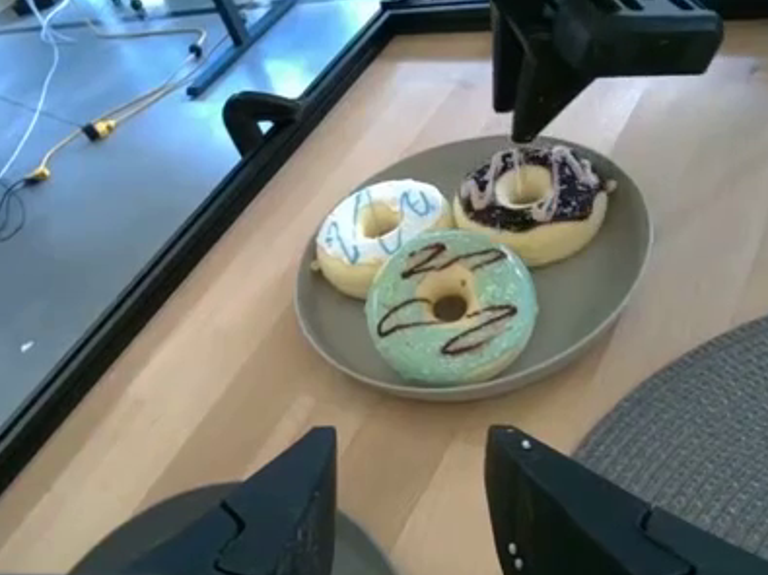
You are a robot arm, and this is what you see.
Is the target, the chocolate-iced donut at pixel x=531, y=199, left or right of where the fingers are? Right
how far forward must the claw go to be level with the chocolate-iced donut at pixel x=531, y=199 25.7cm
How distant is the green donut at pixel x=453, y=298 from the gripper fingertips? 21.9cm
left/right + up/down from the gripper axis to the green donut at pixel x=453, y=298 4.6cm right / 2.8cm down
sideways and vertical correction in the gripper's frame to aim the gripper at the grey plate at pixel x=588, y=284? 11.5cm right / 2.2cm down
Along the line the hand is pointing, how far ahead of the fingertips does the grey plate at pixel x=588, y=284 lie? 21.6cm
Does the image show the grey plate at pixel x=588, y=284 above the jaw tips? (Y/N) Y
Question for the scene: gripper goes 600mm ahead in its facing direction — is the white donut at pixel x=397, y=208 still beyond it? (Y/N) N
